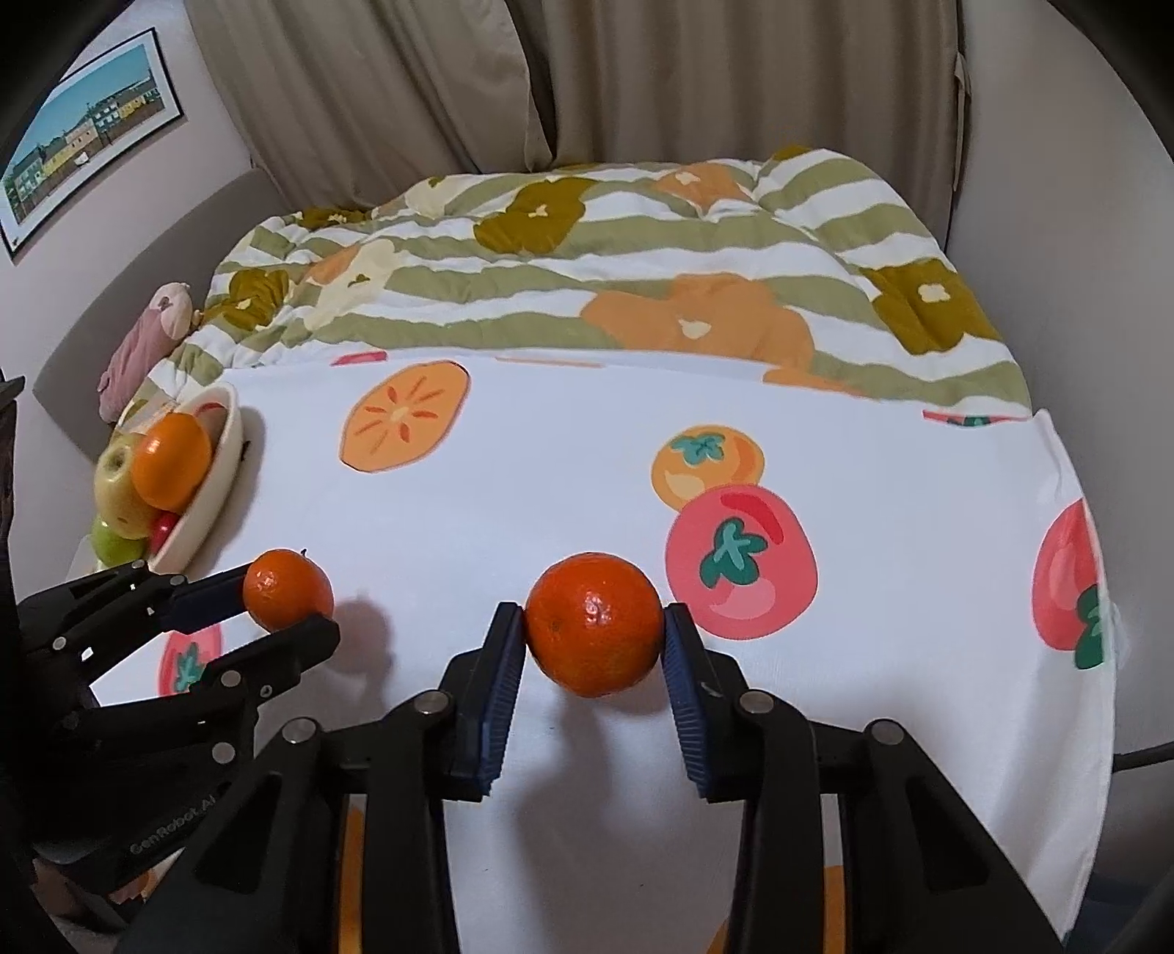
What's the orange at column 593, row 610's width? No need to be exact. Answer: It measures about 4 centimeters.
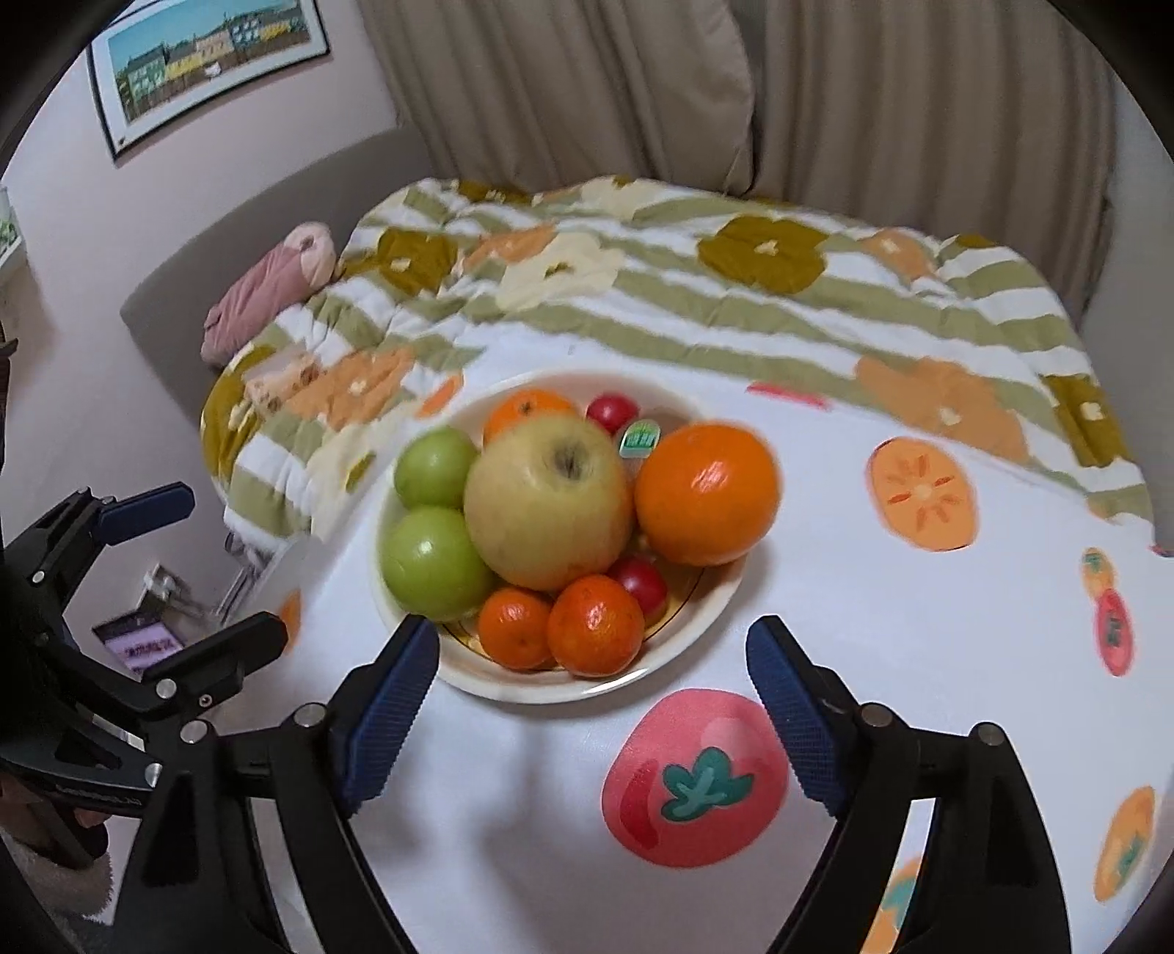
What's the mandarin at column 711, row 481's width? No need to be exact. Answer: It measures about 6 centimeters.
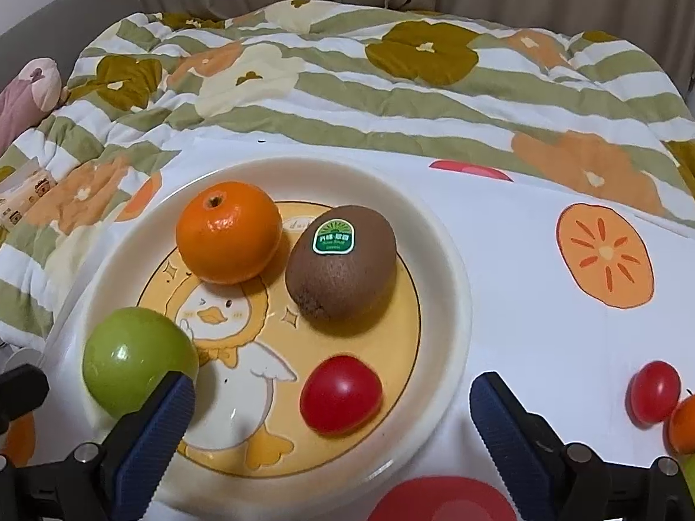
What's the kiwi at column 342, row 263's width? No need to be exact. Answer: It measures about 5 centimeters.
